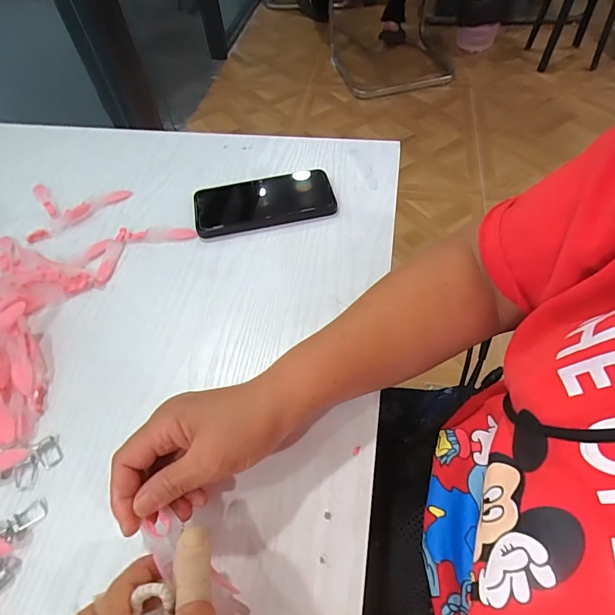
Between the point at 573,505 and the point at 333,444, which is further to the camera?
the point at 333,444

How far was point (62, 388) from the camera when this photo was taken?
14.14 inches

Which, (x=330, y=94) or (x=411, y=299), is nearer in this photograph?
(x=411, y=299)

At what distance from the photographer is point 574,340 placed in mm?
219

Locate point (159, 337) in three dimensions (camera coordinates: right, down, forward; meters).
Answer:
(-0.139, 0.029, 0.386)

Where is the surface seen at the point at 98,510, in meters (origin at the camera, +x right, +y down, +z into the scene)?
(-0.153, 0.148, 0.300)

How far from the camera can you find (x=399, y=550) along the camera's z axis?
32.5cm

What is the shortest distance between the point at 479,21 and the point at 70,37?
157.1 cm

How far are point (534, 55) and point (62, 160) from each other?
1828 millimetres

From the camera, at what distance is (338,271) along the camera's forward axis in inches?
16.37

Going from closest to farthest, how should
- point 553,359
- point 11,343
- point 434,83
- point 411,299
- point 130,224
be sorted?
point 553,359 < point 411,299 < point 11,343 < point 130,224 < point 434,83

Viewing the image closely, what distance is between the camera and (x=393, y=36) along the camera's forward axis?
2.00 meters

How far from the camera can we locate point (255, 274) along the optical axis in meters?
0.42

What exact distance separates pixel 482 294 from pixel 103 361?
328 millimetres

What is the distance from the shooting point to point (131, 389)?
0.35m

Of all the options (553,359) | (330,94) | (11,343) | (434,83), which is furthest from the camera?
(330,94)

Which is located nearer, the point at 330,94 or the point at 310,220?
the point at 310,220

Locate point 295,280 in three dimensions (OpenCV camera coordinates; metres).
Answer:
(-0.012, -0.027, 0.415)

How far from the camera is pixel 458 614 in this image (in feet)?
0.89

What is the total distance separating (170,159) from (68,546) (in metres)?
0.45

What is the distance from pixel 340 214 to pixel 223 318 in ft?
0.58

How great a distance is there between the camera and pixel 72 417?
34.2 centimetres

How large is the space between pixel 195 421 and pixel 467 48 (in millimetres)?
1984
